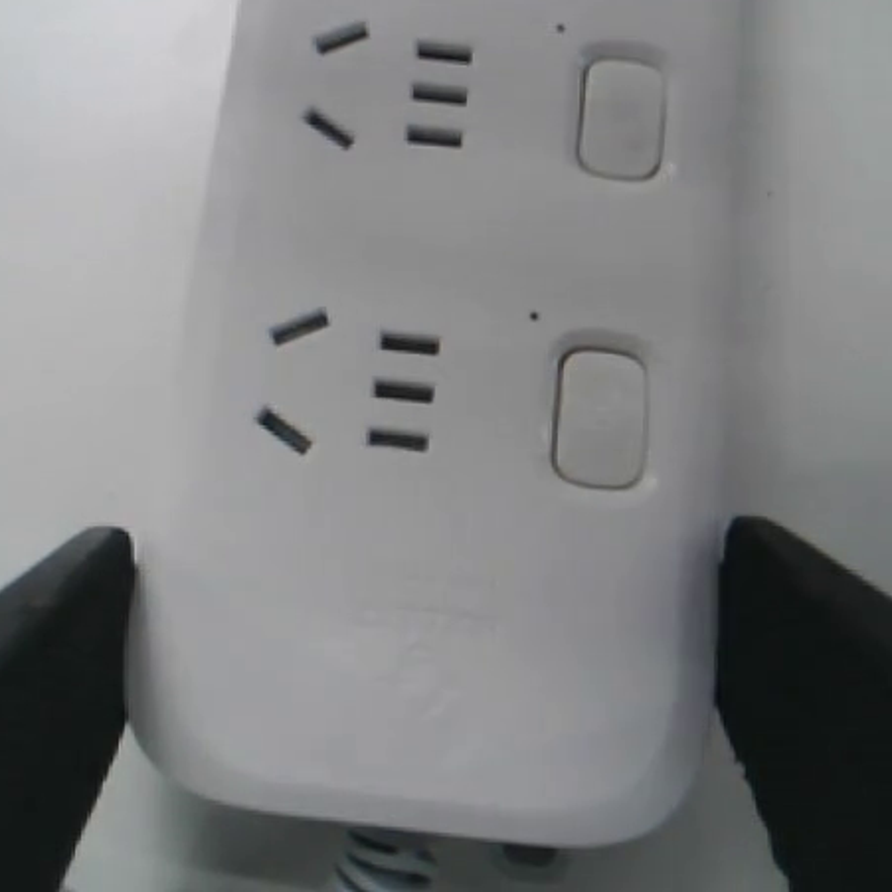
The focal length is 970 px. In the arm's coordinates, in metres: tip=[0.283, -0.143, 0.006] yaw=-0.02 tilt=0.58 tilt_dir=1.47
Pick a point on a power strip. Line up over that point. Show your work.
Power strip: pixel (442, 616)
Spot straight below the gripper: (429, 632)
Error right in the picture: about 0.001 m
Error up in the picture: about 0.002 m
Picture right, in the arm's axes = (cos(yaw), sin(yaw)) = (cos(-0.02), sin(-0.02)) = (1.000, -0.020)
Picture up, in the arm's axes = (-sin(yaw), cos(yaw)) = (0.020, 1.000)
Move = error right * picture right + error up * picture up = 0.001 * (1.000, -0.020) + 0.002 * (0.020, 1.000) = (0.001, 0.002) m
Goal = tip + move = (0.283, -0.143) + (0.001, 0.002) = (0.284, -0.141) m
Distance to move = sqrt(0.001^2 + 0.002^2) = 0.002 m
Lined up to begin with (within 0.02 m)? 0.002 < 0.02, so yes
